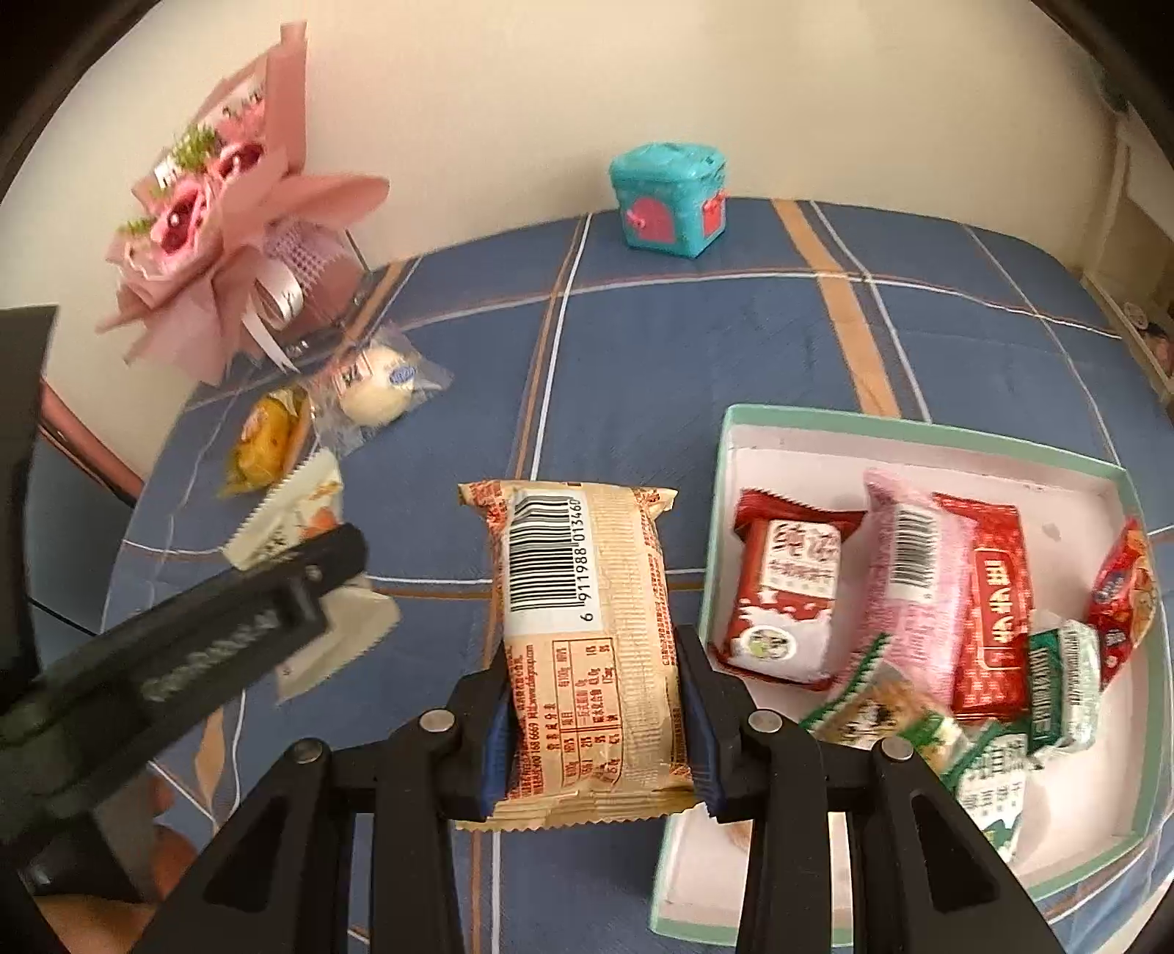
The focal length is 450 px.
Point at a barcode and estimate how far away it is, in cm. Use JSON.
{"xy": [548, 557], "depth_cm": 10.6}
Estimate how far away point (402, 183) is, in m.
0.360
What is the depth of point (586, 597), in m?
0.101
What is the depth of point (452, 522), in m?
0.248
